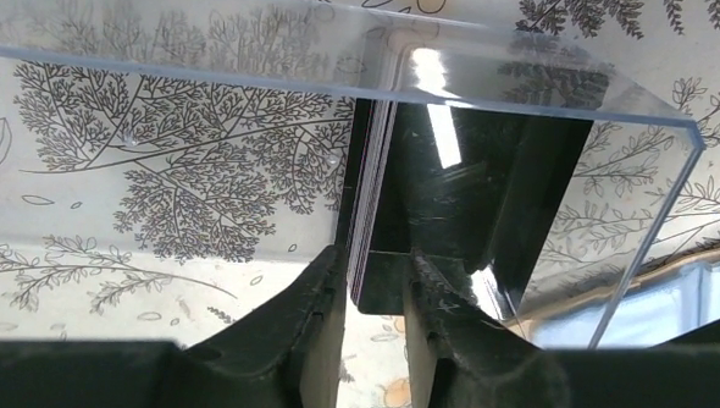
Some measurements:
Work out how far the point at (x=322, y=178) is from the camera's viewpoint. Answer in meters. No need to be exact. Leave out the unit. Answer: 0.17
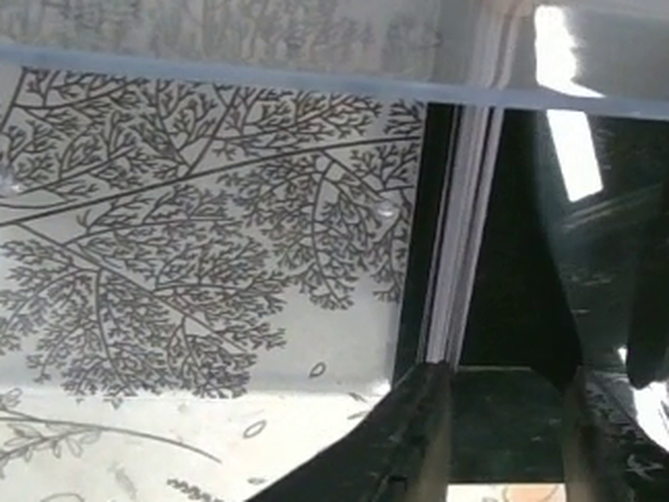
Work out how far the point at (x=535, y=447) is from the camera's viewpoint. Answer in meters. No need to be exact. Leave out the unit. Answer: 0.14
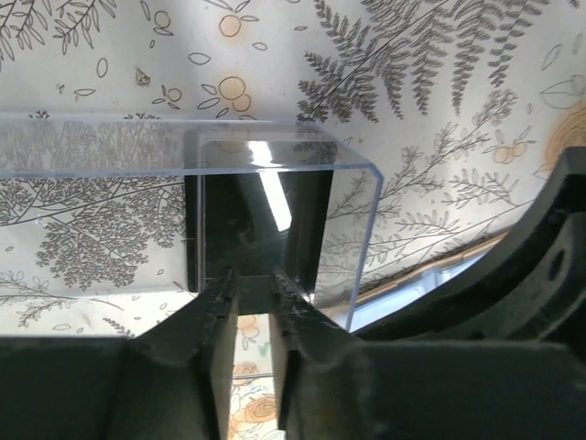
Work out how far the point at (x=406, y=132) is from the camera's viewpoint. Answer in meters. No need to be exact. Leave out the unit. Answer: 0.20
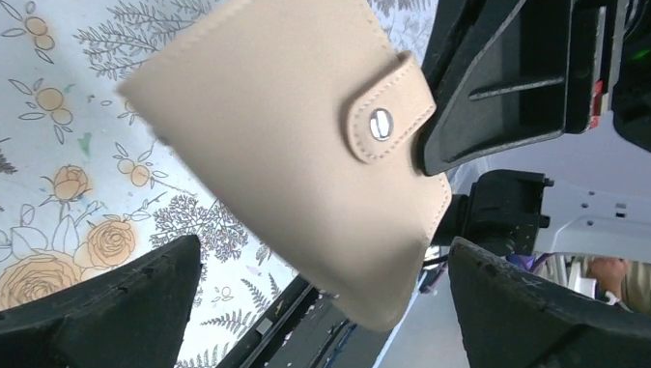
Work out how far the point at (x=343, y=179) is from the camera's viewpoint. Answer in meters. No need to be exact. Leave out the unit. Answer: 0.12
